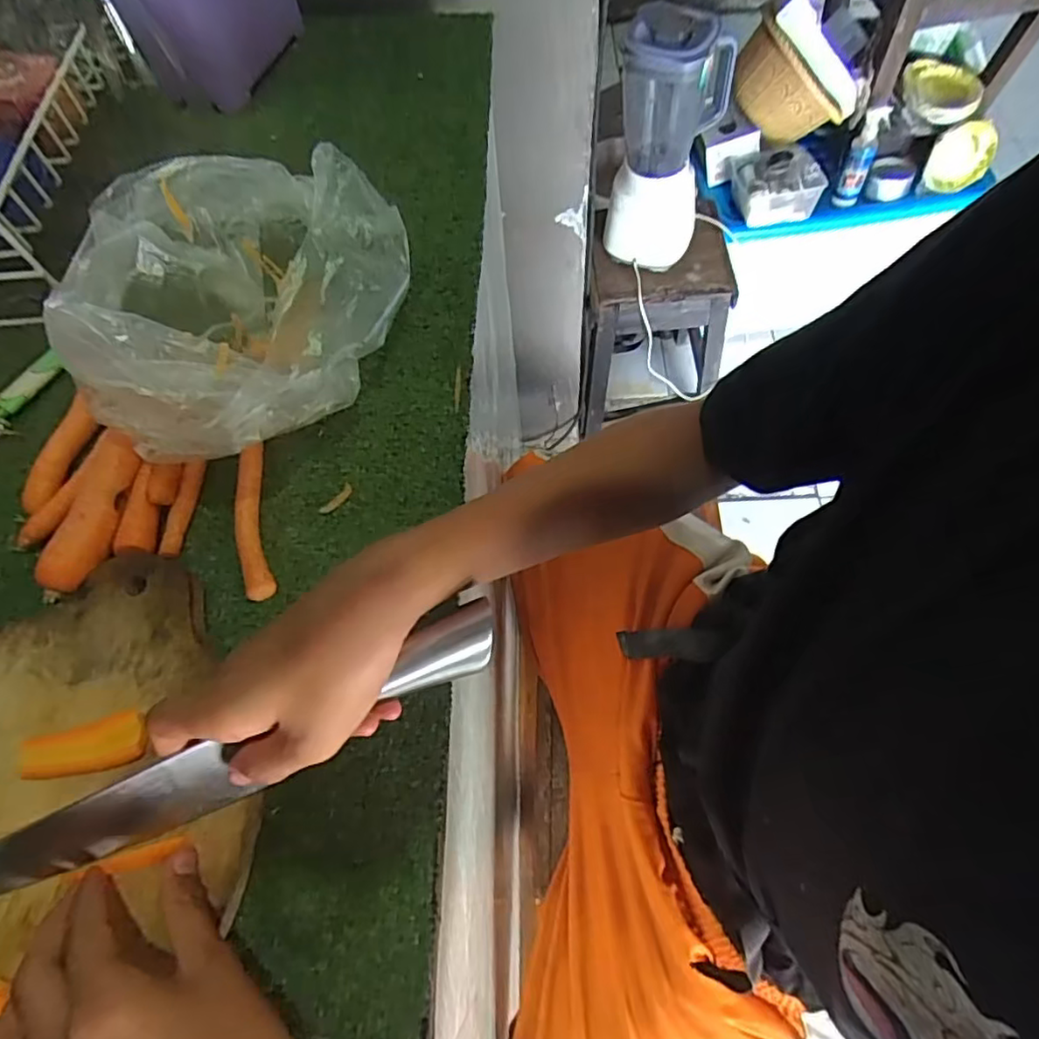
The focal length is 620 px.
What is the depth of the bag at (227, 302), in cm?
41.0
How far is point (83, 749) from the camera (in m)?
0.33
